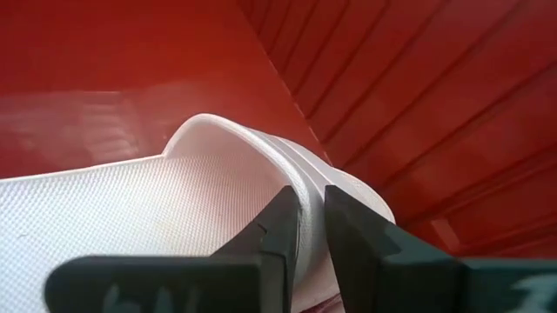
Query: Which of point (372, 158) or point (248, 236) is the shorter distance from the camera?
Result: point (248, 236)
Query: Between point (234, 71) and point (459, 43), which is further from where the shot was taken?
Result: point (234, 71)
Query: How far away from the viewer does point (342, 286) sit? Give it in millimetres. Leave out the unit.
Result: 85
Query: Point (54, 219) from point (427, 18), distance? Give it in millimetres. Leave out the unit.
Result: 235
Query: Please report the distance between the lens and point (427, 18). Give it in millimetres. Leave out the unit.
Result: 177
